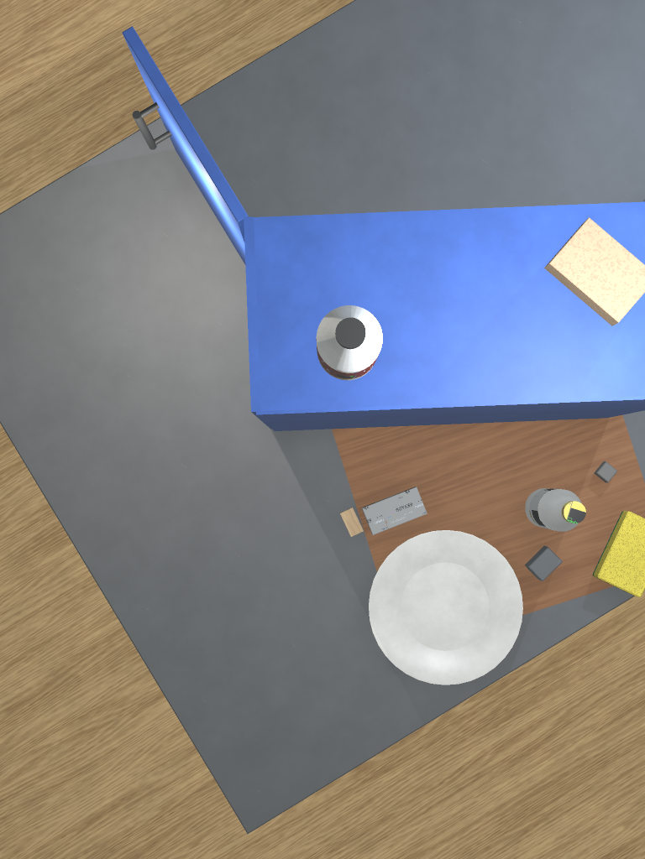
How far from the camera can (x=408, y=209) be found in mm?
1939

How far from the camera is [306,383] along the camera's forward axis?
140.4cm

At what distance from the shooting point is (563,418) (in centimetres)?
185.9

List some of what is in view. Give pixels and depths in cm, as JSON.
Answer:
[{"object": "block", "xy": [605, 471], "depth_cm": 190.1}, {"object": "sponge", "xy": [625, 555], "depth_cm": 188.1}]

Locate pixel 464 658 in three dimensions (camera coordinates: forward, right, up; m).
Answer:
(1.903, 0.215, -0.347)

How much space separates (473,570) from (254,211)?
2.113ft

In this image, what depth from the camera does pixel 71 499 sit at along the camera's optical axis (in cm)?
192.3

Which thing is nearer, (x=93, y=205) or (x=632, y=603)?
(x=93, y=205)

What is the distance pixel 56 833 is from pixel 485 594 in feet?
4.049

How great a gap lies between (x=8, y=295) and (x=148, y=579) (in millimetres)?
485

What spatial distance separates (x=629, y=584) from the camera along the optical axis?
1.879 meters

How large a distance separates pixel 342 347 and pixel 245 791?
91.7 centimetres

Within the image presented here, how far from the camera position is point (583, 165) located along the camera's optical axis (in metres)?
1.941

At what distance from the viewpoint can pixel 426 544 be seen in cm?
190.6

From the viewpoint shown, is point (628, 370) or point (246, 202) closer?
point (628, 370)

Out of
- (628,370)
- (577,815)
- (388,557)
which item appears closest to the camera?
(628,370)

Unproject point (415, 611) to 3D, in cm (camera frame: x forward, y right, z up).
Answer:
(191.2, 14.1, -27.6)

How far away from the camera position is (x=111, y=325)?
1.933 m
